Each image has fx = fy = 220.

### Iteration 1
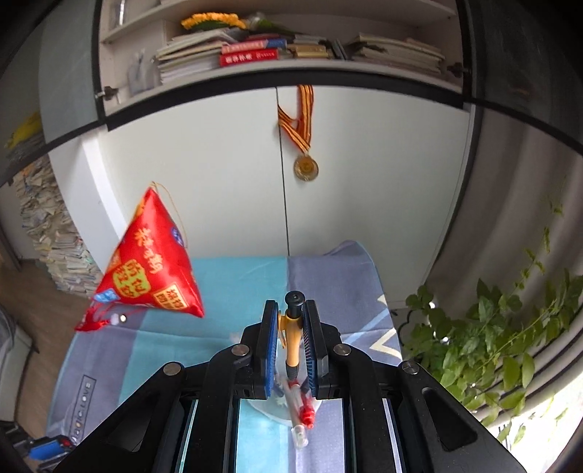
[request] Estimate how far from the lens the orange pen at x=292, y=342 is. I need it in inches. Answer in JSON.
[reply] {"result_in": 5}
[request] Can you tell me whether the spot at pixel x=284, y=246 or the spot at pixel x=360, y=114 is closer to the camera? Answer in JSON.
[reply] {"result": "spot at pixel x=360, y=114"}

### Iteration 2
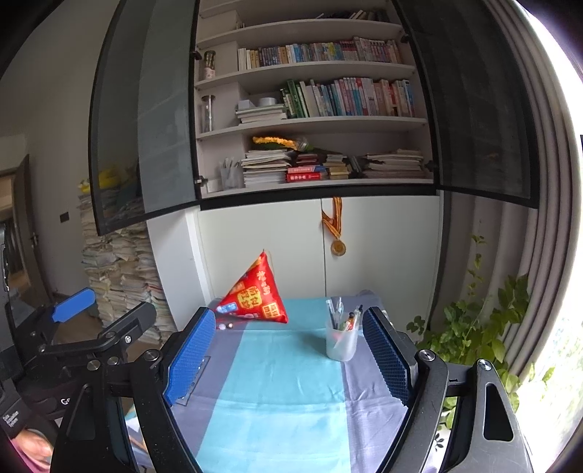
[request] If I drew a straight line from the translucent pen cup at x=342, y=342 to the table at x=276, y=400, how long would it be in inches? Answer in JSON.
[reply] {"result_in": 7}
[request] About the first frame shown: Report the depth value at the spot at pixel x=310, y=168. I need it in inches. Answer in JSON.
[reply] {"result_in": 19}
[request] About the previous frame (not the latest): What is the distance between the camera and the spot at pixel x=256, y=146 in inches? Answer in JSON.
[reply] {"result_in": 19}
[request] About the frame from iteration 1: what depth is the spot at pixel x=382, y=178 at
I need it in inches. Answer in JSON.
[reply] {"result_in": 20}
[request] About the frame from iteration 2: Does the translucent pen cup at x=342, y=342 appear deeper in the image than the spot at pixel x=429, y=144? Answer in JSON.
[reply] {"result": false}
